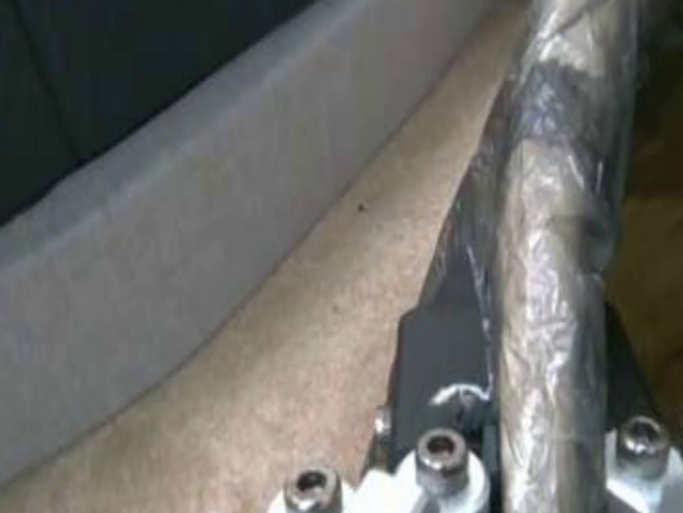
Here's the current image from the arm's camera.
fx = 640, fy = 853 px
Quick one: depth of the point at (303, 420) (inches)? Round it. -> 23
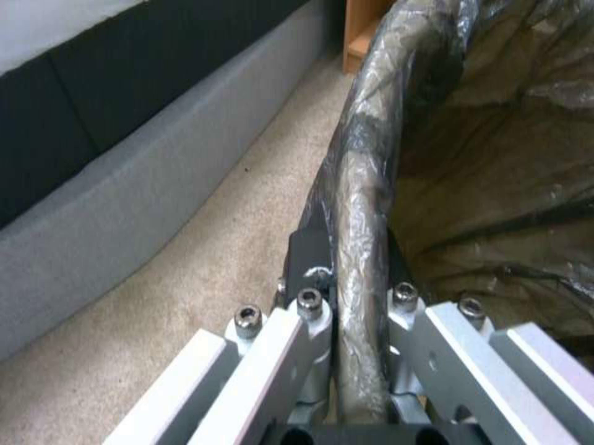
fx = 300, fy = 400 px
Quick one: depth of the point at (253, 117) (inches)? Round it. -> 28
